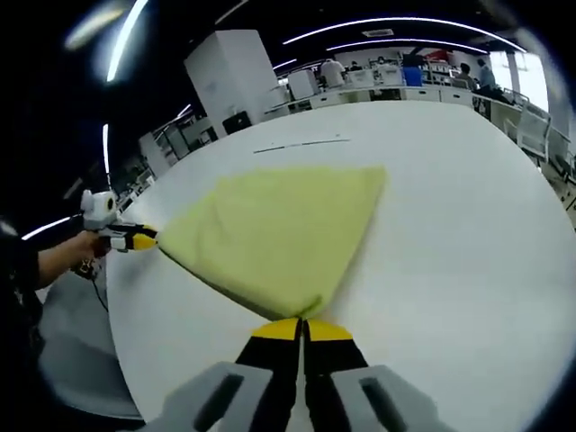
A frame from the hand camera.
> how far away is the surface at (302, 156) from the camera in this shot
The camera is 36.9 centimeters from the surface at (302, 156).
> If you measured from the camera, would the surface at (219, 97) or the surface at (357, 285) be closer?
That would be the surface at (357, 285).
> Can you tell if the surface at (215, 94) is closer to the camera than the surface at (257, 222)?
no
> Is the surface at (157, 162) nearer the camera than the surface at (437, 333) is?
no
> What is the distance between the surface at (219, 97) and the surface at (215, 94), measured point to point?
Close to 10.8 centimeters.
